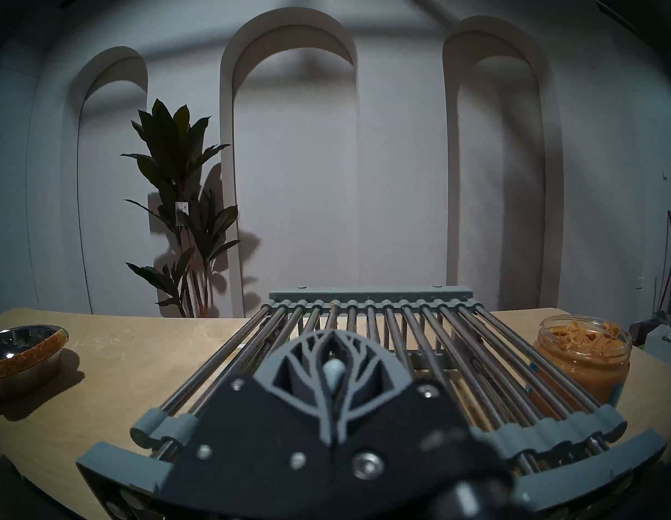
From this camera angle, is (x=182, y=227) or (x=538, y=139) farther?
(x=538, y=139)

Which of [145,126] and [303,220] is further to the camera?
[303,220]

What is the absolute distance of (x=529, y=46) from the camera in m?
1.412

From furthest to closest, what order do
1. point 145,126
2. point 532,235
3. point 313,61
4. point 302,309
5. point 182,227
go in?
1. point 532,235
2. point 313,61
3. point 182,227
4. point 145,126
5. point 302,309

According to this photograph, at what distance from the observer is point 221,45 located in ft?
4.477

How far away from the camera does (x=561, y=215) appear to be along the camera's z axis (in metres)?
1.509

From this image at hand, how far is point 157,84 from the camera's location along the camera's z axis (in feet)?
4.563

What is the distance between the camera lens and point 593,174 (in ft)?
4.758

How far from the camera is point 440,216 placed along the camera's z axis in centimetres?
149.7

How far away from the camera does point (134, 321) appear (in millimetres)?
432

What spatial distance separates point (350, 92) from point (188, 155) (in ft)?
3.417

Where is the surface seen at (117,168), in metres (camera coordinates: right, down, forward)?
(-1.531, -0.642, 1.647)

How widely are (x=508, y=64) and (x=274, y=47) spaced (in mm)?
1591

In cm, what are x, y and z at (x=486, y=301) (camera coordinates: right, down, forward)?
(104.1, 28.7, 177.2)

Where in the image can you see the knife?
(333,370)

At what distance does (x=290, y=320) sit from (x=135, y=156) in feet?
5.000

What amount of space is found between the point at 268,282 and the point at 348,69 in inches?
57.68

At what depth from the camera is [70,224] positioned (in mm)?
1628
